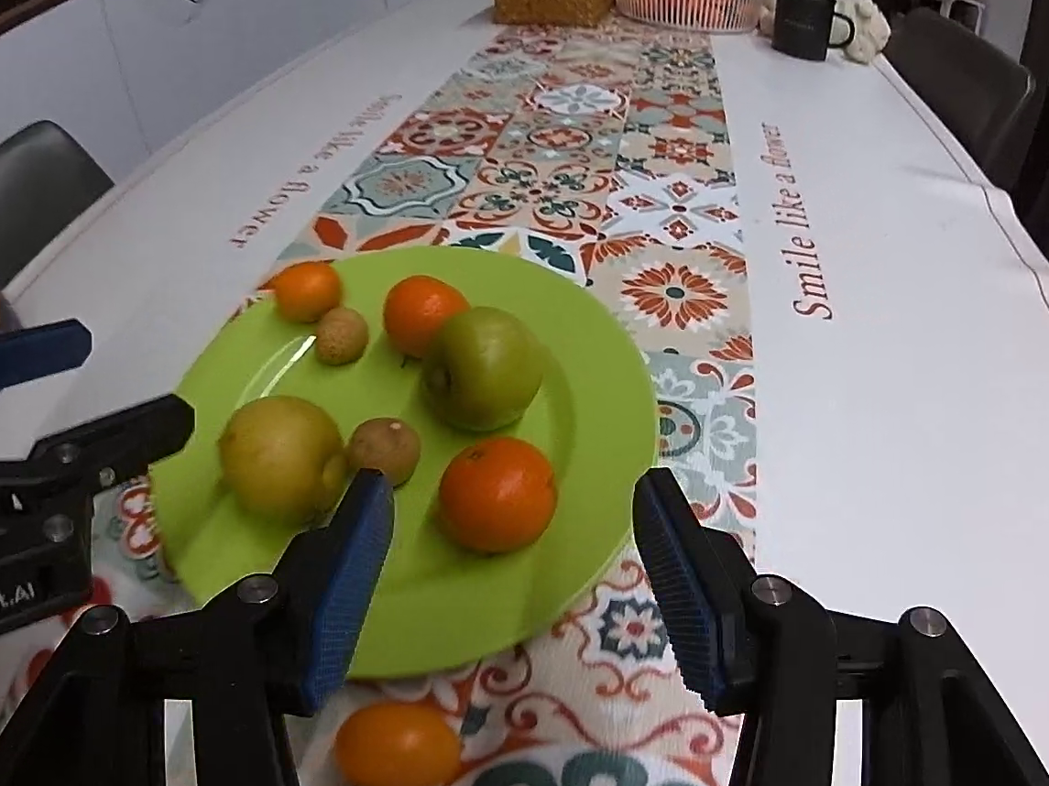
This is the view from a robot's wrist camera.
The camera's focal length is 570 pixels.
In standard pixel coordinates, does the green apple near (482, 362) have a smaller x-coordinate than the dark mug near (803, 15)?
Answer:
yes
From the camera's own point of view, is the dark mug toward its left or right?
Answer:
right
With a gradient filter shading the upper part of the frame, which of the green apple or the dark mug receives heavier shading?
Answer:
the dark mug
